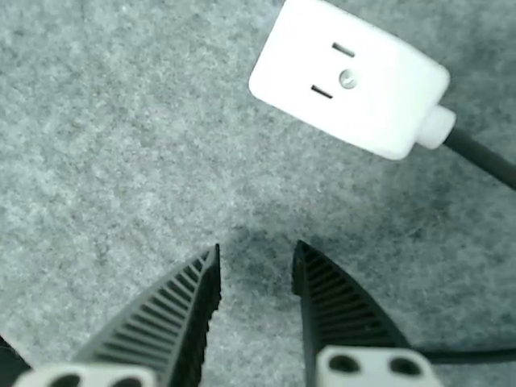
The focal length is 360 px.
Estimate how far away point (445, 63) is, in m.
0.110
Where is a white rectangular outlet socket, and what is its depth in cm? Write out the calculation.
Pixel: (348, 79)
Edges: (268, 39), (425, 117)
Apparent size = sqrt((425 - 268)^2 + (117 - 39)^2) = 175 px
Real size: about 4.6 cm
Depth = focal length * real size / apparent size = 360 * 4.6 / 175 = 9.5 cm
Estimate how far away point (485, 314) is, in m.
0.124
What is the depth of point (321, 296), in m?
0.096
